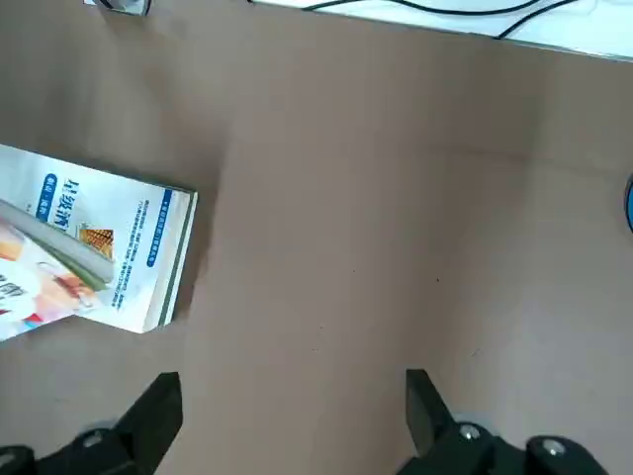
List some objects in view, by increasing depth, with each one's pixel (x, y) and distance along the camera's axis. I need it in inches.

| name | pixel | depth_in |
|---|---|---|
| glossy magazine | [37, 289] | 15.2 |
| white book | [144, 229] | 17.1 |

